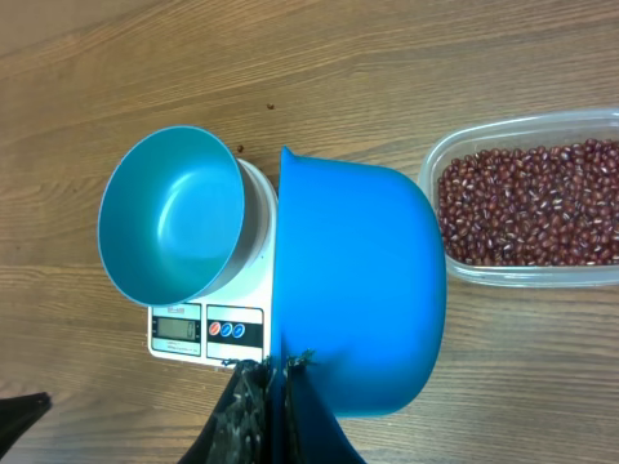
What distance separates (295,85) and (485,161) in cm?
22.7

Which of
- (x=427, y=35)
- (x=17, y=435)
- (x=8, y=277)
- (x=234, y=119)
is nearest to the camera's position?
(x=17, y=435)

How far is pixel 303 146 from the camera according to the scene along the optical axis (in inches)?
17.60

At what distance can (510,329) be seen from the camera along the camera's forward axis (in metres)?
0.349

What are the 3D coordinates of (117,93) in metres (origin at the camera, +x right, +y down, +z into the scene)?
(-0.270, -0.195, 0.569)

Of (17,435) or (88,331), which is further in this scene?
(88,331)

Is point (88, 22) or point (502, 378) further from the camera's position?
point (88, 22)

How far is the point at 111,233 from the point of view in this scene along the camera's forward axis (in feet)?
1.325

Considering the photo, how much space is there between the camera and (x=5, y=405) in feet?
1.084

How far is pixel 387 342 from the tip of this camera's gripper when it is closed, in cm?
2.6

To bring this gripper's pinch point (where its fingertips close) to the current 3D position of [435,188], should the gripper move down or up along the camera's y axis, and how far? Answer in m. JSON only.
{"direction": "up", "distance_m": 0.068}

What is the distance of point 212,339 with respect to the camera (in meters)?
0.426

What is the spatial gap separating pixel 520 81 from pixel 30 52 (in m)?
0.735

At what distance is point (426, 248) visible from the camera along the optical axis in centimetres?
10.8

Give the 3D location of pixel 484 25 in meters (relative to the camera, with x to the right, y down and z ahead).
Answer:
(0.163, -0.195, 0.401)

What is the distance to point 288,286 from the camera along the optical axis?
0.314ft

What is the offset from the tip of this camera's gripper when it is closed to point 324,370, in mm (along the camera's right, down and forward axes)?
(10, -3, 2)

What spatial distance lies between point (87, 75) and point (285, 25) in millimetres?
327

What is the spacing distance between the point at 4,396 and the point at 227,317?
1.264 ft

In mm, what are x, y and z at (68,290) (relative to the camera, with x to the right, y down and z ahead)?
(-321, 78, 536)

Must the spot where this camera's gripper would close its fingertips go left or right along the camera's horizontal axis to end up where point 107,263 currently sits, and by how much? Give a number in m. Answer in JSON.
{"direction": "left", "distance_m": 0.186}

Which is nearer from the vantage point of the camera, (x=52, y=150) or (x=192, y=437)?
(x=192, y=437)

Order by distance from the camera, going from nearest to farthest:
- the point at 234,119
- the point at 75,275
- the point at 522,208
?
1. the point at 522,208
2. the point at 234,119
3. the point at 75,275

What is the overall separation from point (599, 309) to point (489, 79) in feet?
0.706

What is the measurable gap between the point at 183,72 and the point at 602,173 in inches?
18.20

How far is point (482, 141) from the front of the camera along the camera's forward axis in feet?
1.062

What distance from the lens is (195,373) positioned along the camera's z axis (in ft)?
1.460
